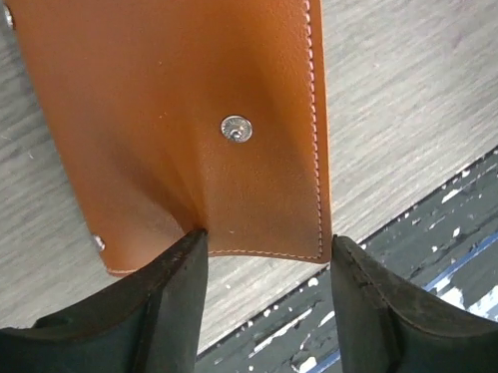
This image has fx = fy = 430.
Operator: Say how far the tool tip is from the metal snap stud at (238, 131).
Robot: 0.041 m.
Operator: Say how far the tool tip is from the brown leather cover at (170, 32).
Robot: 0.073 m.
